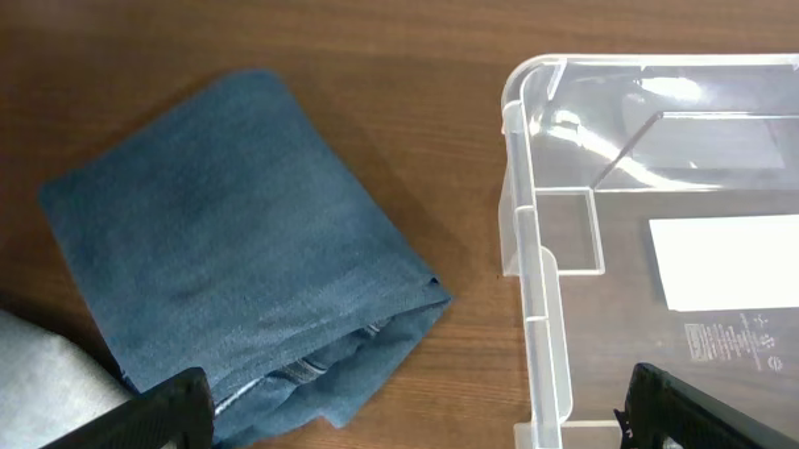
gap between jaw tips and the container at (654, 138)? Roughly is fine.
About 0.26 m from the container.

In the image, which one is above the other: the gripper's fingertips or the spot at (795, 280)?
In the image, the spot at (795, 280) is above the gripper's fingertips.

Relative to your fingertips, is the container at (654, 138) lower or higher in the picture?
In the picture, the container at (654, 138) appears higher than the fingertips.

